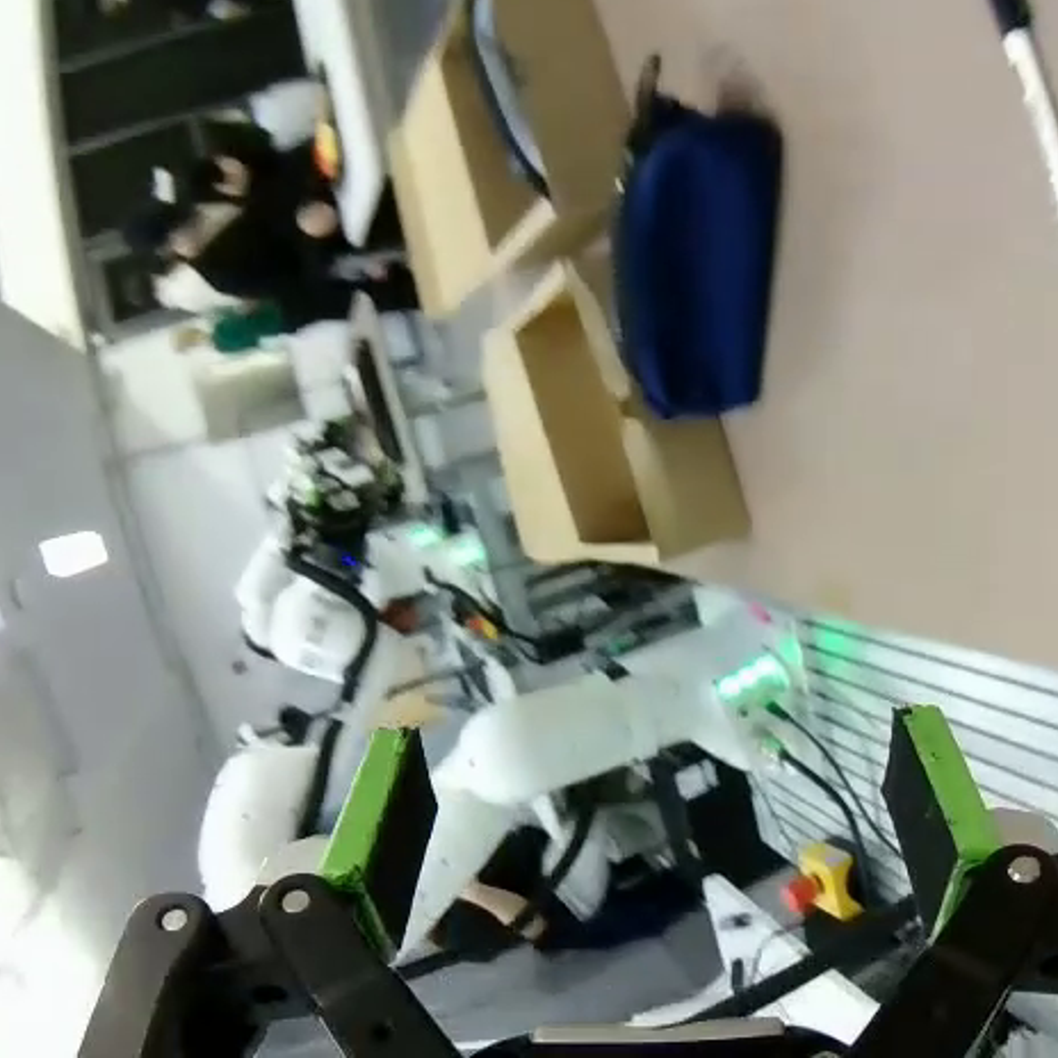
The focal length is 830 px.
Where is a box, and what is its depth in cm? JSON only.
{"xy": [609, 482], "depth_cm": 81.0}
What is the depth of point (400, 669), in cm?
108.1
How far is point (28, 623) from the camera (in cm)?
289.2
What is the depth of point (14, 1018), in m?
1.598
